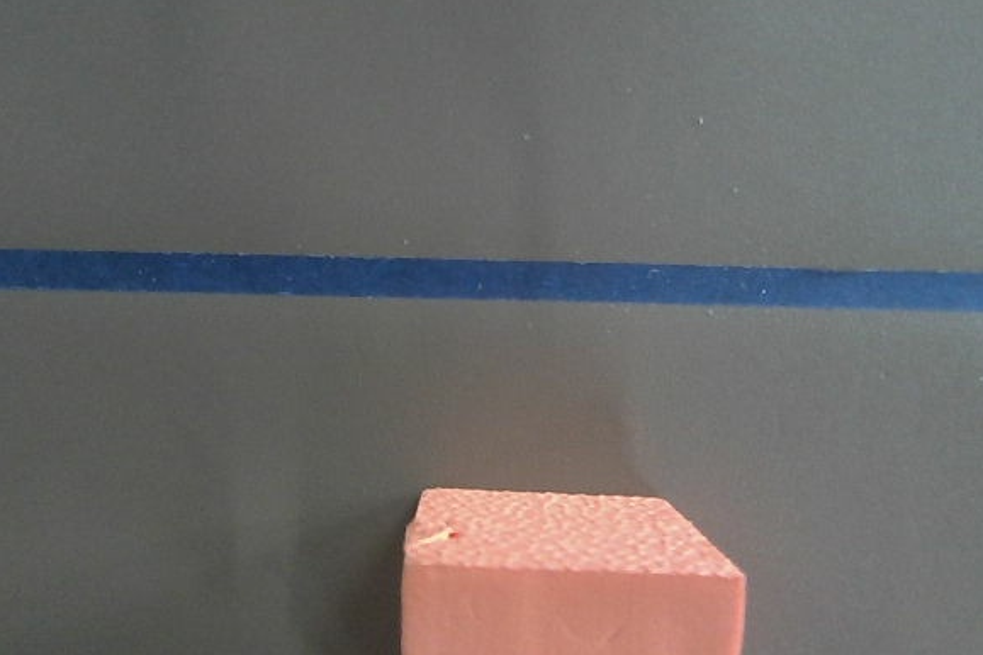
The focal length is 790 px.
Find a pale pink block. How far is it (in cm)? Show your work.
Position in the image: (550, 603)
Edges: (403, 600), (744, 600)
Span in the image = 744 - 403 = 341 px
Real span ~ 5.9 cm
Distance = focal length * real span / span in the image = 790 * 5.9 / 341 = 13.7 cm
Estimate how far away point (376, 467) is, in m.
0.19
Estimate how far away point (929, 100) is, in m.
0.20
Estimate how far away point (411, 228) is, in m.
0.20
